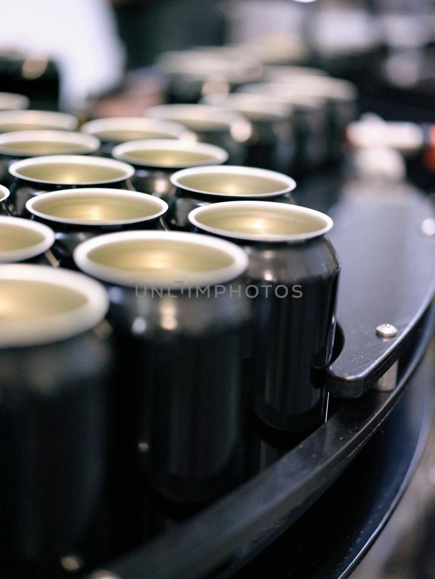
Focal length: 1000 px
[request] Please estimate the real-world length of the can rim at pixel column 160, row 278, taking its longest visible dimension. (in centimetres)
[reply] Roughly 6.3 centimeters.
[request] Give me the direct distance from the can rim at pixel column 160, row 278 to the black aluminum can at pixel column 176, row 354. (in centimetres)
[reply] Roughly 2.9 centimeters.
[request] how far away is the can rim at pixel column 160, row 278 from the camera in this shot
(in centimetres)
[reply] Roughly 36.0 centimeters.
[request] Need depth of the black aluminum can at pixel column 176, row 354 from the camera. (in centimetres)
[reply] Roughly 34.9 centimeters.
